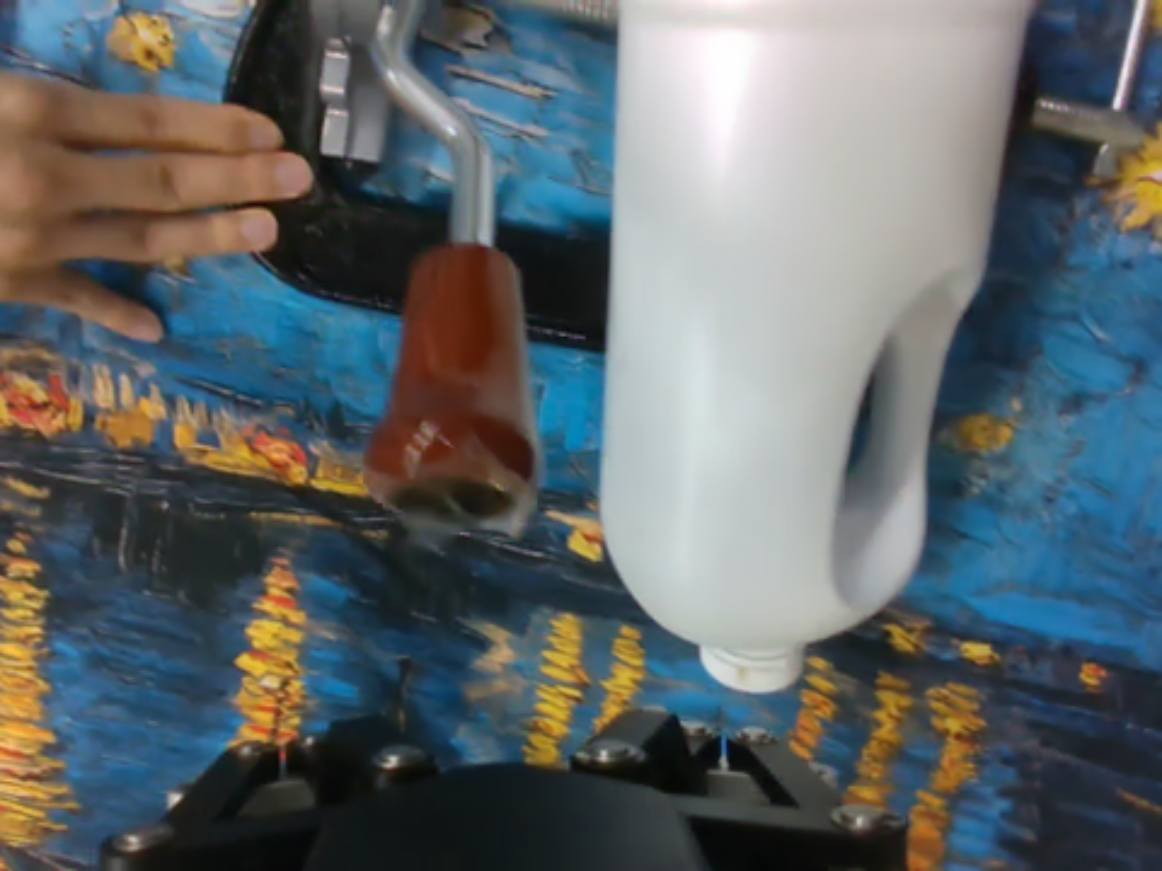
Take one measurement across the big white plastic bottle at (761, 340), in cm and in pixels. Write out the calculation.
Actual size ≈ 12.4 cm
Opposite edges: (609, 335), (947, 348)
Apparent size = √((947 - 609)² + (348 - 335)²) = 338 px
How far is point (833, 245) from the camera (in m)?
0.327
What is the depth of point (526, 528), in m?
0.468
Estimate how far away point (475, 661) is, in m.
0.483
